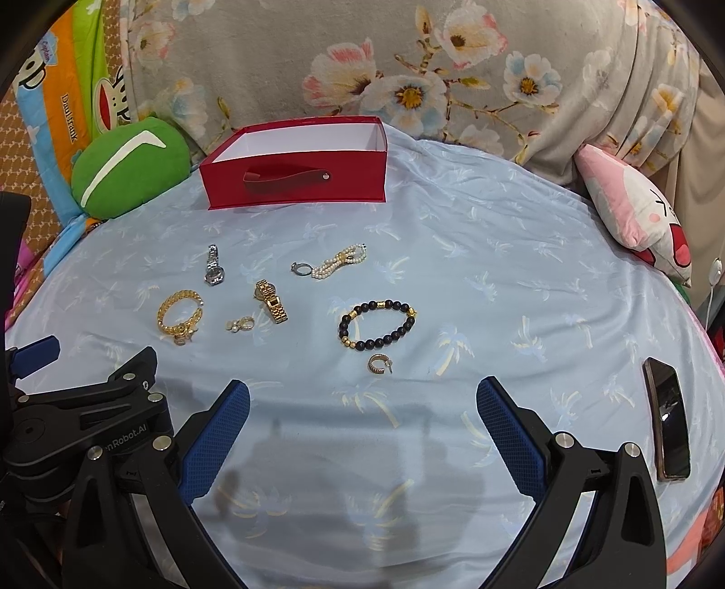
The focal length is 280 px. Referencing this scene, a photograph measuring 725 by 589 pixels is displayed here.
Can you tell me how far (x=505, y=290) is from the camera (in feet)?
0.972

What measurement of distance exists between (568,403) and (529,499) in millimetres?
97

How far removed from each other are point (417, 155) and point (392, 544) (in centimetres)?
65.4

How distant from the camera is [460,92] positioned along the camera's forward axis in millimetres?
506

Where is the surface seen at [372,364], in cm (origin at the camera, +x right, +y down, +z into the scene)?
(0.7, 4.9, 22.5)

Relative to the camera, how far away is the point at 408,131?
2.022 feet

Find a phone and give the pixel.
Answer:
[668,430]

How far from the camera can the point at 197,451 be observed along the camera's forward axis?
63 mm

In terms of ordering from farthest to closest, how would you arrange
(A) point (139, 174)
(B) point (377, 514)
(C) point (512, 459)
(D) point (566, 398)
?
(A) point (139, 174) → (D) point (566, 398) → (B) point (377, 514) → (C) point (512, 459)

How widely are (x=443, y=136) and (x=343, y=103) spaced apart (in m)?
0.272

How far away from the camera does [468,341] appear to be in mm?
243

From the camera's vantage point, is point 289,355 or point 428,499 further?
point 289,355

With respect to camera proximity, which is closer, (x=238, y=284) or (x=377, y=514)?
(x=377, y=514)

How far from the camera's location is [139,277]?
29.9 centimetres

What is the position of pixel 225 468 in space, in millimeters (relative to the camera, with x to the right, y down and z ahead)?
(-96, 114, 154)

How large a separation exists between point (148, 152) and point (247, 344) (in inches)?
25.91

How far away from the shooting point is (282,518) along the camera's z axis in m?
0.133

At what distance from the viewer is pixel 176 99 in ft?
1.534
